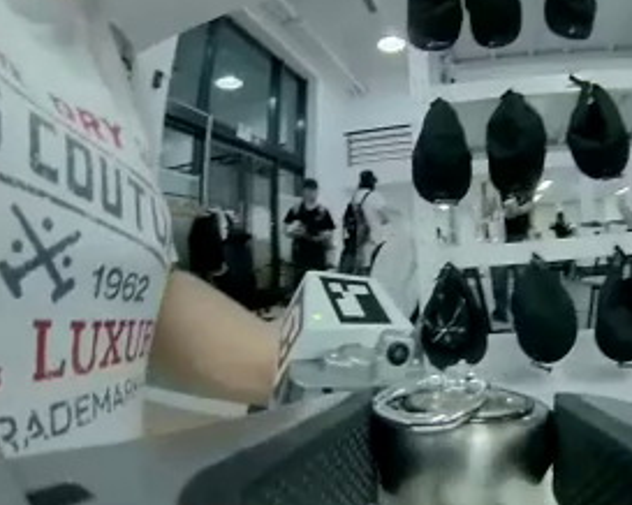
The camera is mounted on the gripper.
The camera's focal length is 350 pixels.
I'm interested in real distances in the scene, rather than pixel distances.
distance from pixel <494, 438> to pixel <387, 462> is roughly 3.6 cm
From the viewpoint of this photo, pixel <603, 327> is 57.7 cm away.
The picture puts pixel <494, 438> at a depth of 9.0 cm.
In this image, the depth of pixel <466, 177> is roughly 75.4 cm.
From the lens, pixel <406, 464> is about 10.2 cm away.
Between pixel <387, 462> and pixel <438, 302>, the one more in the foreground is pixel <387, 462>.
